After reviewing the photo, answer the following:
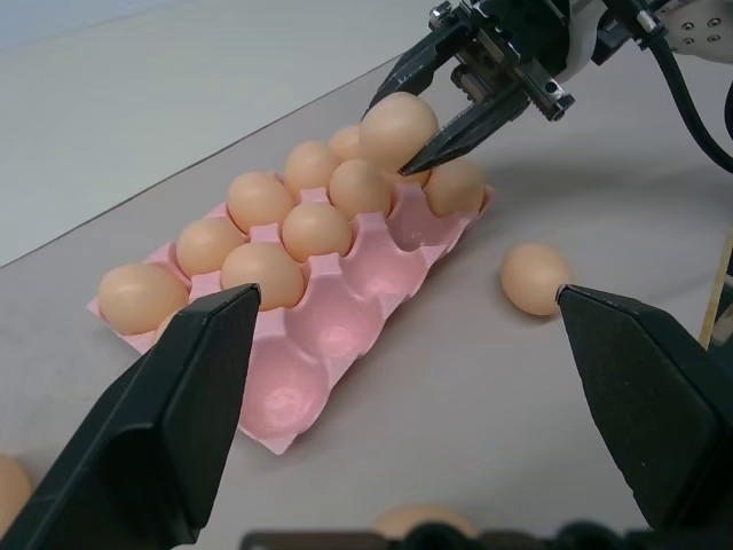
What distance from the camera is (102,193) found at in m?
0.342

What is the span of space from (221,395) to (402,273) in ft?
0.620

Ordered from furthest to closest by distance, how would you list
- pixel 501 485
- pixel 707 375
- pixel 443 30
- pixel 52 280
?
pixel 52 280 → pixel 443 30 → pixel 501 485 → pixel 707 375

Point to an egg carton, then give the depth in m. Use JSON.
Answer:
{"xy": [300, 384], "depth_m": 0.214}

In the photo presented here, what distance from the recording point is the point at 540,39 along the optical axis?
0.215 m

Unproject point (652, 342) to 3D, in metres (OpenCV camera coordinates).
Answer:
(0.046, 0.010, 0.072)

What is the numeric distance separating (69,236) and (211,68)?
0.981 feet

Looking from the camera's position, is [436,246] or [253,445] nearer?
[253,445]

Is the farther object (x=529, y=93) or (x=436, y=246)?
(x=436, y=246)

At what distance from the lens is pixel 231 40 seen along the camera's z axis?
573 mm

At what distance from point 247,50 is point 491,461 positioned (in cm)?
54.2

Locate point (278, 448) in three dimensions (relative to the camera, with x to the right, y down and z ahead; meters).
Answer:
(-0.035, 0.068, 0.180)

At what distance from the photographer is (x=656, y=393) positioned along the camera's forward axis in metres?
0.070

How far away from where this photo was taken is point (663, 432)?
69 mm

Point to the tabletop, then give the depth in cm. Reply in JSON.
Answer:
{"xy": [458, 389], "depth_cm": 23.1}

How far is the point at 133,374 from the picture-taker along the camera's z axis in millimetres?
66

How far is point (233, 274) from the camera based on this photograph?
0.223 metres

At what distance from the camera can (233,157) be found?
1.252 feet

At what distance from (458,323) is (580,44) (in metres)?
0.158
